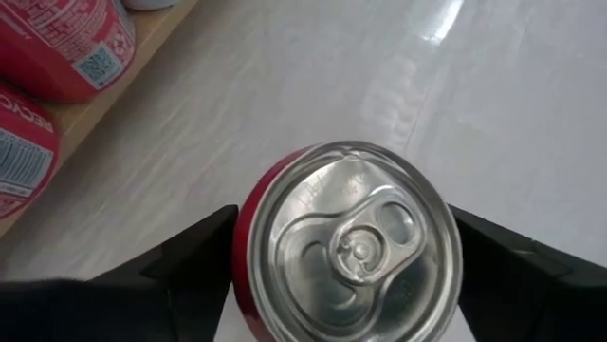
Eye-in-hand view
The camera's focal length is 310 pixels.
tool-frame planar fingertip move to the red can seen at (x=66, y=37) (cm):
10.3 left, 6.2 up
approach-axis distance from the jaw tips to the red can seen at (x=66, y=37) (cm):
3.4
